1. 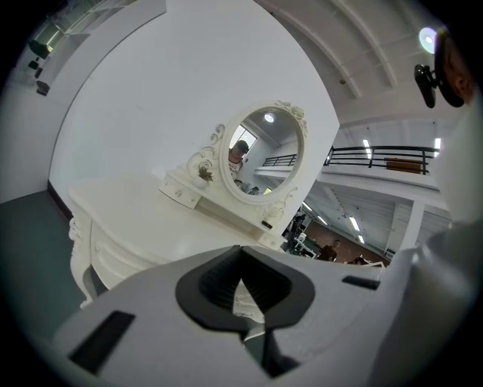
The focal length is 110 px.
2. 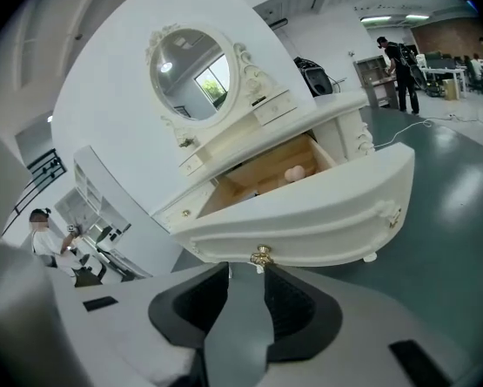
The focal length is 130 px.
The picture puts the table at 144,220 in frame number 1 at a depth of 23cm.
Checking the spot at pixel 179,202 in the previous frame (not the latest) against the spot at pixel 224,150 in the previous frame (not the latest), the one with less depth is the spot at pixel 179,202 in the previous frame (not the latest).
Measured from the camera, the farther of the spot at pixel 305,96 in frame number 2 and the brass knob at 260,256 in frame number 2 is the spot at pixel 305,96 in frame number 2.
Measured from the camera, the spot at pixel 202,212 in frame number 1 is 51cm away.
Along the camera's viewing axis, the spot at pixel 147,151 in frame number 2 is 88cm out.
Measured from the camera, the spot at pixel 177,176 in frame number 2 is 96cm away.
